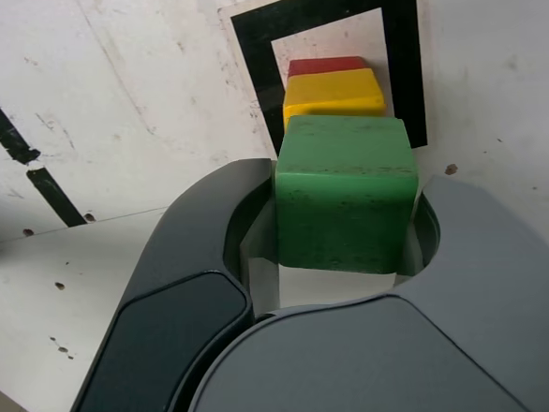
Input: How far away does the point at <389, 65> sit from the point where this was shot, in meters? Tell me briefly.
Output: The camera sees the point at <389, 65> at a depth of 0.212m.
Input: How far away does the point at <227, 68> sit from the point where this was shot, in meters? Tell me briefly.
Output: The camera sees the point at <227, 68> at a depth of 0.219m.
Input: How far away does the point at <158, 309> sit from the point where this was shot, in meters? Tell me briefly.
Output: The camera sees the point at <158, 309> at a depth of 0.069m.
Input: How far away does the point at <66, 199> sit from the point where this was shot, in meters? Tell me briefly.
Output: The camera sees the point at <66, 199> at a depth of 0.287m.
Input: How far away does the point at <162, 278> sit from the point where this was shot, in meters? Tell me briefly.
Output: The camera sees the point at <162, 278> at a depth of 0.076m.
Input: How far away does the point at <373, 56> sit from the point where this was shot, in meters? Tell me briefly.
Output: The camera sees the point at <373, 56> at a depth of 0.210m.
